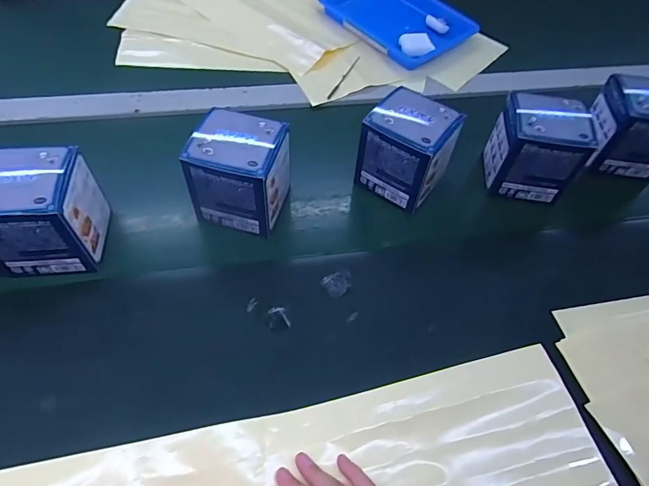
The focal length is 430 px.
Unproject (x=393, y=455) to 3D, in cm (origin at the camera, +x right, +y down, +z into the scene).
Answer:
(5.4, 16.5, 33.0)

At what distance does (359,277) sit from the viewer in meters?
0.43

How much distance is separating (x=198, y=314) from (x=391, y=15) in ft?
1.88

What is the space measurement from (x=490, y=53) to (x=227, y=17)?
16.35 inches

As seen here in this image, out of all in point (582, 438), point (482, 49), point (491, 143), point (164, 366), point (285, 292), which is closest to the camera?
point (582, 438)

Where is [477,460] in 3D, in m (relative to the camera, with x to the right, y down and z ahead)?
(0.118, 0.167, 0.325)

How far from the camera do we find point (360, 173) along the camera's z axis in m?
0.49

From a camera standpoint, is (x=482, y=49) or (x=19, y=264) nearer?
(x=19, y=264)

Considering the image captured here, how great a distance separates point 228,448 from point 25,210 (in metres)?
0.25

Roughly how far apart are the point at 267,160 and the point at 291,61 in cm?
30.6

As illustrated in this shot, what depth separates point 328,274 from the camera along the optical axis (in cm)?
42.7

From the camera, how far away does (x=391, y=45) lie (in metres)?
0.64

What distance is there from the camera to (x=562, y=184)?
468 millimetres

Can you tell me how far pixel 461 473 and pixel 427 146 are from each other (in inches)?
11.10

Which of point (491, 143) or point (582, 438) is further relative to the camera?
point (491, 143)

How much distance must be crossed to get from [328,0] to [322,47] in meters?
0.11

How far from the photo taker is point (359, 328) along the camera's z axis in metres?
0.39

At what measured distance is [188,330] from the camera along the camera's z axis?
0.39 metres

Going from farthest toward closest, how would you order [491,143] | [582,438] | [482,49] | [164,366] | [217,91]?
[482,49] → [217,91] → [491,143] → [164,366] → [582,438]

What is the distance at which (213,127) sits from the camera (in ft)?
1.33

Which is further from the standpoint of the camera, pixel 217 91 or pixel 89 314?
pixel 217 91

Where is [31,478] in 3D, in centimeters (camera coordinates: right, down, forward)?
(-21.7, 17.5, 31.9)

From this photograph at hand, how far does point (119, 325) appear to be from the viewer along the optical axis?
15.43 inches
